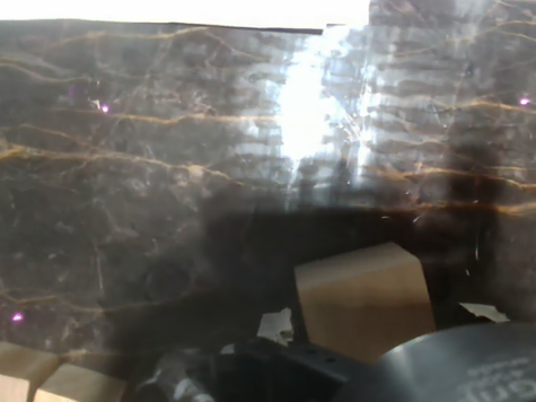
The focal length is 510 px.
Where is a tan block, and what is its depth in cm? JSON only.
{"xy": [77, 384], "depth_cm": 22.6}
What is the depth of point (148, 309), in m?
0.240
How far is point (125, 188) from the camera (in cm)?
23.6
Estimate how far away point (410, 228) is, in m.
0.240
